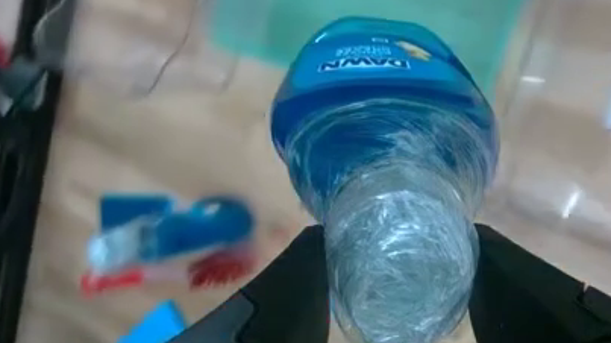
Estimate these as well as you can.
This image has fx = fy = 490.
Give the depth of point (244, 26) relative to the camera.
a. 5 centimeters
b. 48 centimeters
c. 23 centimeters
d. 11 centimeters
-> b
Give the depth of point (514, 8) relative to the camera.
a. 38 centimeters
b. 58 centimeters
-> a
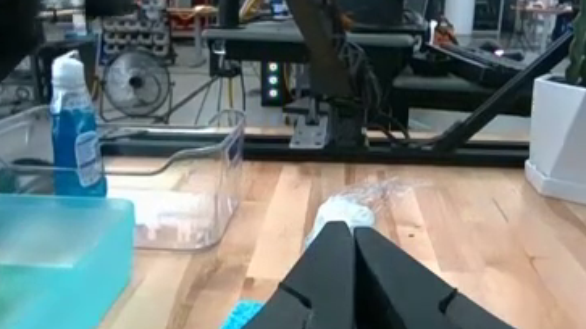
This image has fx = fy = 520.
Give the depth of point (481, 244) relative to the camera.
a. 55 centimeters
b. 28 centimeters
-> a
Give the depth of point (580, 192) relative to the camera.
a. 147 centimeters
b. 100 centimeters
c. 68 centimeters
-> c
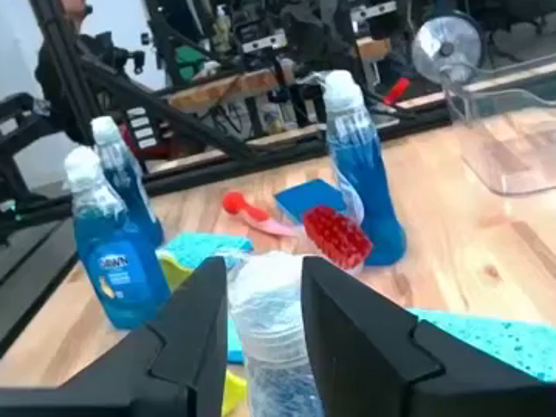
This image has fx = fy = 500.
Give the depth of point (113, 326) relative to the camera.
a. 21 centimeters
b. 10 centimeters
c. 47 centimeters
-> c
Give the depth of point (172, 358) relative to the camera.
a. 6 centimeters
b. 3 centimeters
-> a
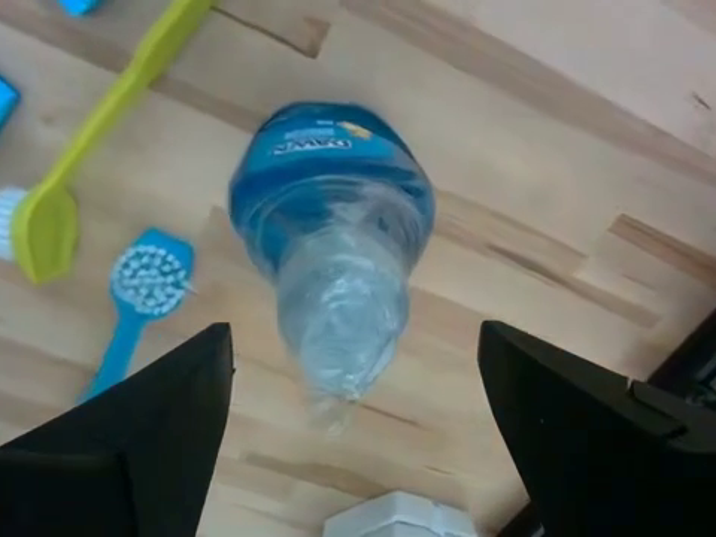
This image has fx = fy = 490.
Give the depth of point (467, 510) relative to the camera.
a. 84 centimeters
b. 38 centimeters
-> b
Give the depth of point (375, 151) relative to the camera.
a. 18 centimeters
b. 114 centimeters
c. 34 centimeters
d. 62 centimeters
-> a
